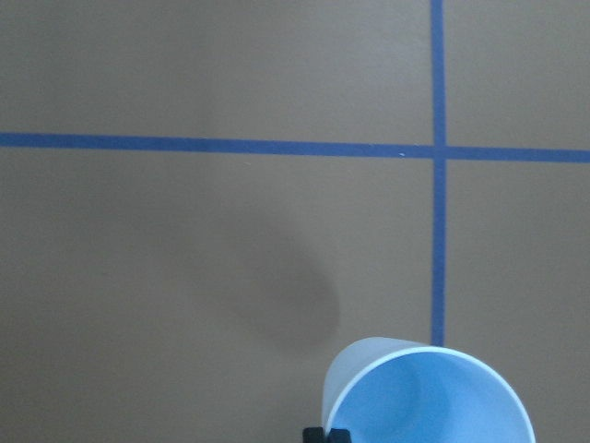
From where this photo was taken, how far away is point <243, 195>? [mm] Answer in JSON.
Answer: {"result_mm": 302}
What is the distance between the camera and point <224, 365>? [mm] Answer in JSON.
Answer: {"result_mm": 295}
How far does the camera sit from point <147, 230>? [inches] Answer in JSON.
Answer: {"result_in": 11.6}
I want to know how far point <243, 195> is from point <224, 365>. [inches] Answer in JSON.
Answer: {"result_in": 4.7}
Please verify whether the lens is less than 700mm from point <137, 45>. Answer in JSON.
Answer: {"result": true}
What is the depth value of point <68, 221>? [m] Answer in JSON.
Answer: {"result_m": 0.289}
